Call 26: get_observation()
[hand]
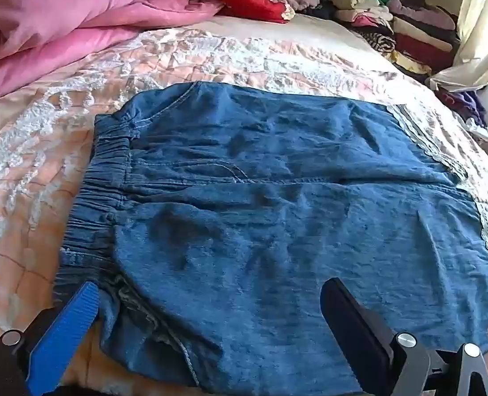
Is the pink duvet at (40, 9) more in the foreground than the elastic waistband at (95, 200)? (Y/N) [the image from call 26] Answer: N
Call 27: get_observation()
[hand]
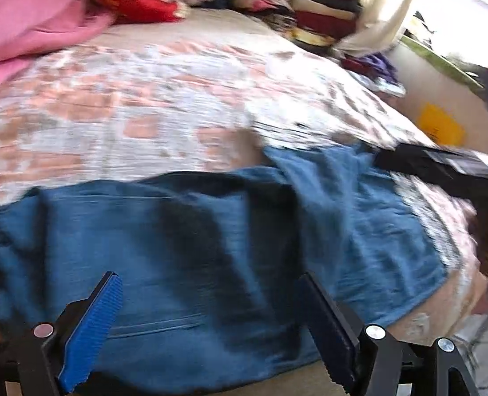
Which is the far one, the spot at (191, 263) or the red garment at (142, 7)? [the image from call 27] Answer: the red garment at (142, 7)
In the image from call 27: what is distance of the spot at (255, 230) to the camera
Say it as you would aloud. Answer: twenty-three centimetres
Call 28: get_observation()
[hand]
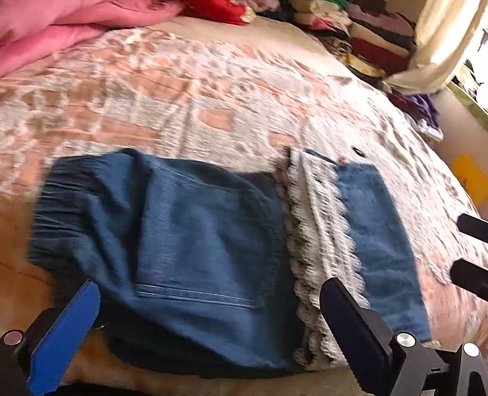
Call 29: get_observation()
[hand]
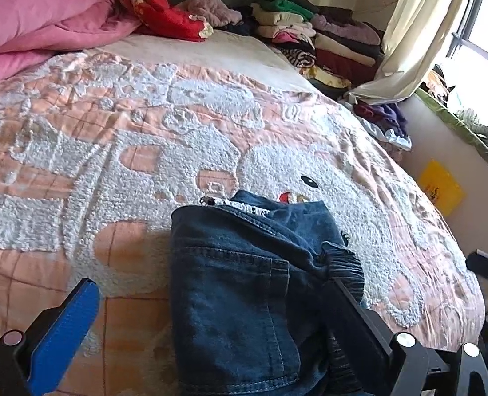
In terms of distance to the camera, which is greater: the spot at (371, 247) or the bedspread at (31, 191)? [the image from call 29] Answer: the spot at (371, 247)
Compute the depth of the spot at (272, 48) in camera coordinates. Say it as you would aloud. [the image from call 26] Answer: fifty-five centimetres
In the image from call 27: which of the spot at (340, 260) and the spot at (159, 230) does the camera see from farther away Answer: the spot at (340, 260)
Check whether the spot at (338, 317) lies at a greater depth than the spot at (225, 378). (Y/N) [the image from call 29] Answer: N
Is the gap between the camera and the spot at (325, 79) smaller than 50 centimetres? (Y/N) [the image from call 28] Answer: N
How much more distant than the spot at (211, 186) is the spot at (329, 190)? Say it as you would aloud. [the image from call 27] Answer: four centimetres
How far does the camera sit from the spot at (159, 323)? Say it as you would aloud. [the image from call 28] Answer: fourteen centimetres
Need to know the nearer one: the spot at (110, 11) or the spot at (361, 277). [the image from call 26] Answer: the spot at (361, 277)
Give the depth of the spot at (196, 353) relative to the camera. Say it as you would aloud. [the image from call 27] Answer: sixteen centimetres
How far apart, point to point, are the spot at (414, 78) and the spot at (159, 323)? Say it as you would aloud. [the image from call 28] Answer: one hundred ninety-seven centimetres
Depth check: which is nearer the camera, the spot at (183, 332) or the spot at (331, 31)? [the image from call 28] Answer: the spot at (183, 332)
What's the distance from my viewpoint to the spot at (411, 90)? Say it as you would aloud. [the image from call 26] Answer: sixty-two centimetres
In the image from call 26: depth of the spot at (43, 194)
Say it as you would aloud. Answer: nineteen centimetres
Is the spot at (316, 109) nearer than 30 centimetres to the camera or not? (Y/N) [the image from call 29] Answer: N
